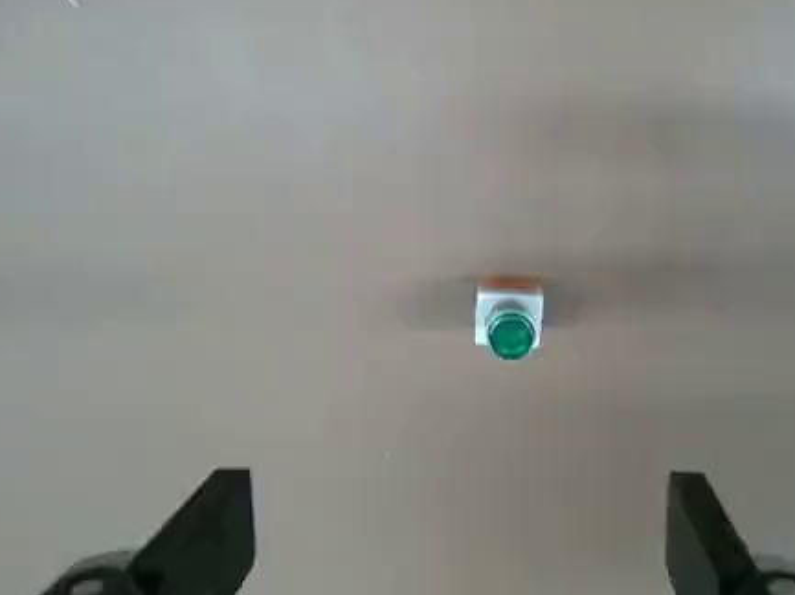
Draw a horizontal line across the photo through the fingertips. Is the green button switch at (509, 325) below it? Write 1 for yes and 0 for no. 0
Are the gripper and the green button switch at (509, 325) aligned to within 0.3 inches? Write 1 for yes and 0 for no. 0
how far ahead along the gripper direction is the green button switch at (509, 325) 8.7 inches
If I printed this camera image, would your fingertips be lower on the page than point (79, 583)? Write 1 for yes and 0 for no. 0
